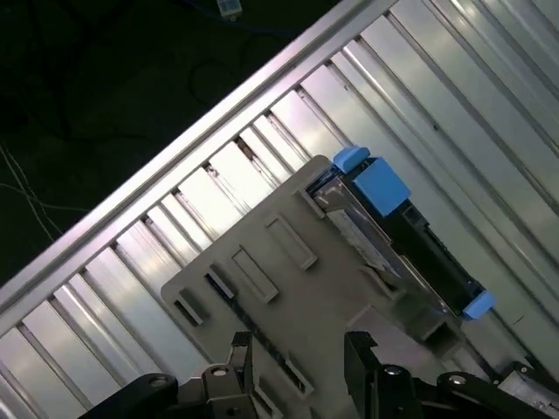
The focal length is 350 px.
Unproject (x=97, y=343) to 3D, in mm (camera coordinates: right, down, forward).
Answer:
(-175, 127, 334)

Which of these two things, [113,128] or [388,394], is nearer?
[388,394]

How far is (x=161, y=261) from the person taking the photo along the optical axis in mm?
338

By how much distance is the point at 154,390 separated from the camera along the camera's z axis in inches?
3.96

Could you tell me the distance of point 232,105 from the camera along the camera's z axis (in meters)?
0.342

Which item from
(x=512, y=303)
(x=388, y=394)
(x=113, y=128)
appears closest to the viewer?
(x=388, y=394)

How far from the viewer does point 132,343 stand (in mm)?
335

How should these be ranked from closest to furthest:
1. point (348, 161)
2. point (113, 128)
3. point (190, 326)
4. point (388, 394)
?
1. point (388, 394)
2. point (348, 161)
3. point (190, 326)
4. point (113, 128)

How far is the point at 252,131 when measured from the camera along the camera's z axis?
343 millimetres

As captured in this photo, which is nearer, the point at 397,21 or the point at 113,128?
the point at 397,21

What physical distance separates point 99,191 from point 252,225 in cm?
101.6

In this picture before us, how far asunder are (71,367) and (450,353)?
1.151ft

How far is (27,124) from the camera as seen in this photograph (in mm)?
1159

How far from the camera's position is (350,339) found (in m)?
0.144

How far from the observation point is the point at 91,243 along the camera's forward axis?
1.108 feet

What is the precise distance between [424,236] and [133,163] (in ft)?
3.745

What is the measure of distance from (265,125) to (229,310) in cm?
18.3

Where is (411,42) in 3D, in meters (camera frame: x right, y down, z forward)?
(0.137, -0.174, 0.350)

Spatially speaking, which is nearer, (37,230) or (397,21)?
(397,21)

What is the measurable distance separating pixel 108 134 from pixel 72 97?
179 mm

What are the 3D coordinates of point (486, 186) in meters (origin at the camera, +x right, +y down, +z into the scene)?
(0.209, -0.027, 0.345)

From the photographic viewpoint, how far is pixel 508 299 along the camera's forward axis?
1.114 ft

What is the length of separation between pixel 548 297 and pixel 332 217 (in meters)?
0.242
